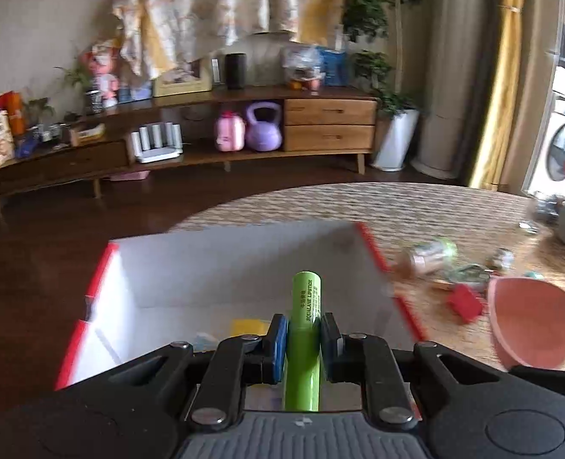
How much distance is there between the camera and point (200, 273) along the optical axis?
0.357m

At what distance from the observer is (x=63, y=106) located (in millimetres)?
1562

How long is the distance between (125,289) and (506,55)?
193.9 cm

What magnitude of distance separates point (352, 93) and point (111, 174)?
1408 mm

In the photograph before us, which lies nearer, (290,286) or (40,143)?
(290,286)

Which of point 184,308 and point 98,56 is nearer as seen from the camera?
point 184,308

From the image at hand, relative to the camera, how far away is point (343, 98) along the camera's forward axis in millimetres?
1578

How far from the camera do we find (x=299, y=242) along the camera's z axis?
1.153ft

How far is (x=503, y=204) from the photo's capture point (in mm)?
618

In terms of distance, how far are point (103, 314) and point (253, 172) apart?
1644 mm

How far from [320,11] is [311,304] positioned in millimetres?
1844

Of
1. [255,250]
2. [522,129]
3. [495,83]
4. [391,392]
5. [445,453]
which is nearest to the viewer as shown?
[445,453]

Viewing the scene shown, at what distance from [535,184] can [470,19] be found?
1128 mm

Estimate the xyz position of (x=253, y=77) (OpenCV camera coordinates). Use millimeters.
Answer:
(-186, -909, 1769)

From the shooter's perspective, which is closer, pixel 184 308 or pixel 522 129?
pixel 184 308

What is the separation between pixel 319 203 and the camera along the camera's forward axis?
595 mm

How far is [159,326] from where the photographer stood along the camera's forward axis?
35.2 cm

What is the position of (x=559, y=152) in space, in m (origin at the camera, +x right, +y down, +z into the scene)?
(1.907, -0.573, 1.556)

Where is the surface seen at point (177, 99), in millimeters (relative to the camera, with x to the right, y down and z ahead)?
(-574, -709, 1580)

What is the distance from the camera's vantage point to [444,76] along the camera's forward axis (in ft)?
5.088

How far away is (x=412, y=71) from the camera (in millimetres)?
1686

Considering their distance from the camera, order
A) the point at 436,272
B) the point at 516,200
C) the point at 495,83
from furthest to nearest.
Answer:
the point at 495,83, the point at 516,200, the point at 436,272

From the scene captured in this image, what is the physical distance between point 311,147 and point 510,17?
4.593 feet
